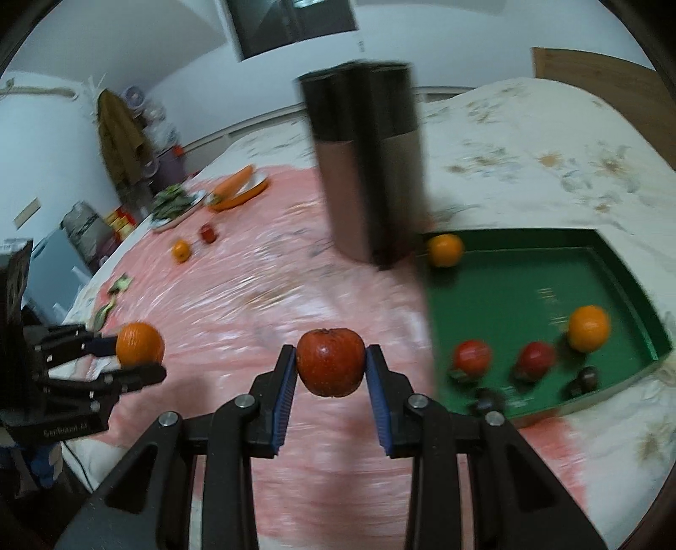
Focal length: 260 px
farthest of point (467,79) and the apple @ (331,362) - Point (467,79)
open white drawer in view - 0
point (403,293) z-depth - 0.257 m
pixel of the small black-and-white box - Not in frame
